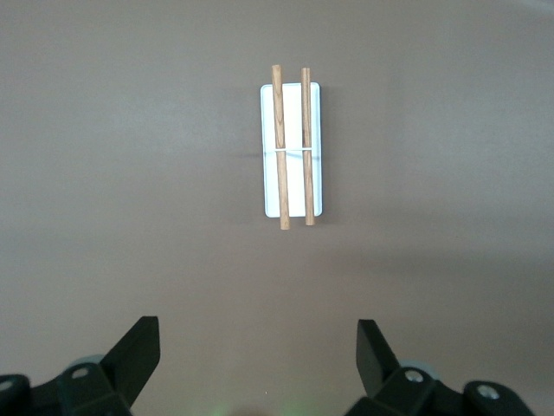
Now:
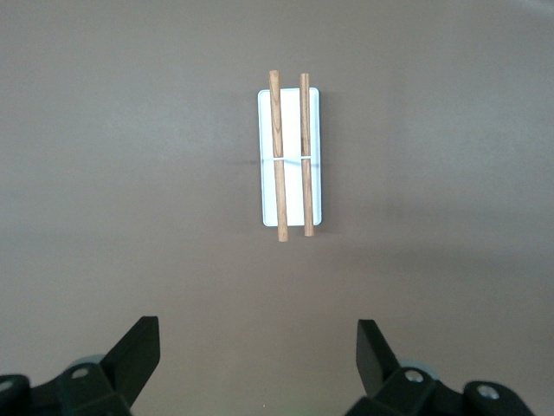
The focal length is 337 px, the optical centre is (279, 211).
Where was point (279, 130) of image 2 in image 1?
[281, 122]
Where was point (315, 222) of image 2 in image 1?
[316, 212]
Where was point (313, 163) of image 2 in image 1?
[314, 155]
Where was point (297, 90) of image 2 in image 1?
[298, 85]
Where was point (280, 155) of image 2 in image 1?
[283, 146]
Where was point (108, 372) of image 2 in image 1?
on the gripper
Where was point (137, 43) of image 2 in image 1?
[143, 40]
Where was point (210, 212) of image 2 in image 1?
[214, 204]
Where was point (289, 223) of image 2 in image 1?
[291, 214]
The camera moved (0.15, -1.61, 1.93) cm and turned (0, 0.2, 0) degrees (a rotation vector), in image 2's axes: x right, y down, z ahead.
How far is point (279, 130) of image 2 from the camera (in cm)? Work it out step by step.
Same point in image 1: (281, 122)
Lens distortion: small
Without the rotation = (281, 122) rotated by (0, -0.2, 0) degrees = (280, 122)
Disparity in y = 122 - 130 = -8 px, too small to triangulate
Depth ≈ 47.7 cm
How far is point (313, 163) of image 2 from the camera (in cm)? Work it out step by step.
Same point in image 1: (314, 155)
Lens distortion: small
Without the rotation = (314, 155) rotated by (0, -0.2, 0) degrees = (313, 155)
Disparity in y = 155 - 163 = -8 px, too small to triangulate
Depth ≈ 57.6 cm
